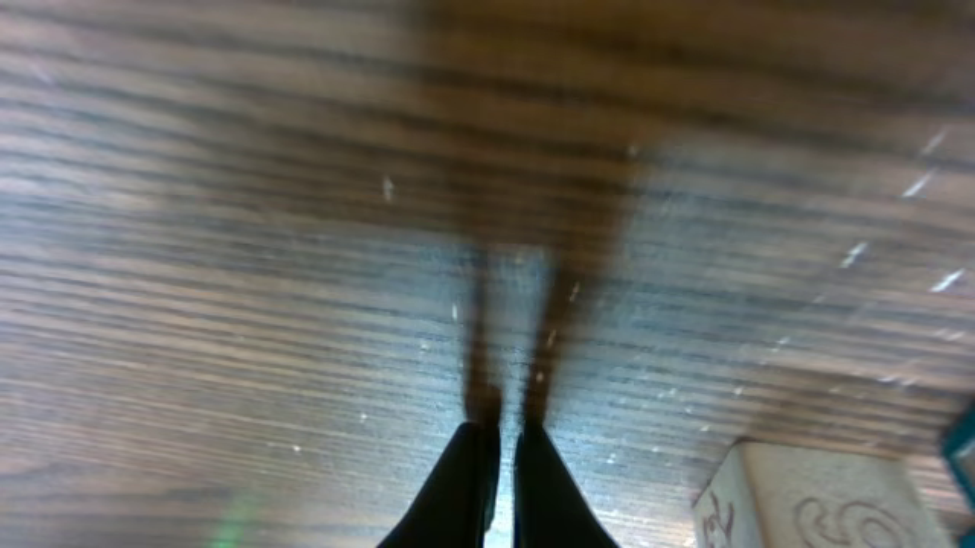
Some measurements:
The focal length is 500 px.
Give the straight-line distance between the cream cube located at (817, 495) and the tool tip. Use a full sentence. Measured from the fingertips, the cream cube located at (817, 495) is 5.7 cm away.
